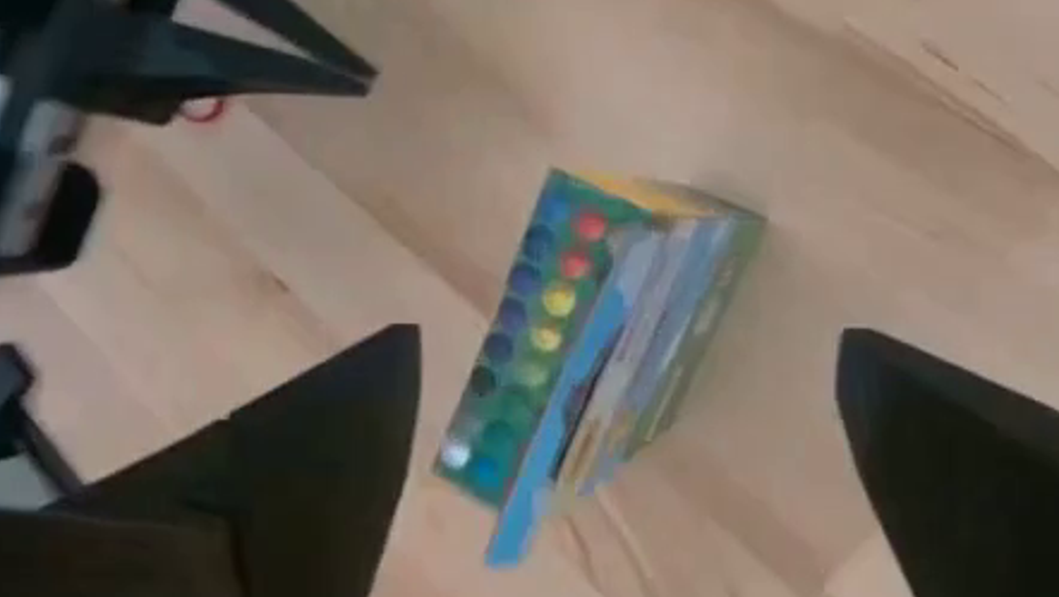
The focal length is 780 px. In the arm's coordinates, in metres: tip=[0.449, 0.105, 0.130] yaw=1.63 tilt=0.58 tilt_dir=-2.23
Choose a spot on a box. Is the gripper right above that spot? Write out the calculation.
Box: at (592, 346)
Going straight down, the gripper lands at: (803, 288)
Offset right in the picture ≈ -0.023 m
Offset up in the picture ≈ -0.006 m
Picture right, in the arm's axes = (cos(yaw), sin(yaw)) = (cos(1.63), sin(1.63)) = (-0.059, 0.998)
Picture up, in the arm's axes = (-sin(yaw), cos(yaw)) = (-0.998, -0.059)
Move = offset right × picture right + offset up × picture up = -0.023 × (-0.059, 0.998) + (-0.006) × (-0.998, -0.059) = (0.007, -0.023) m
New position = tip + move = (0.449, 0.105) + (0.007, -0.023) = (0.456, 0.082) m
Length of the move = √(0.007² + (-0.023)²) = 0.024 m
Lined up (within 0.02 m)? 0.024 ≥ 0.02, so no
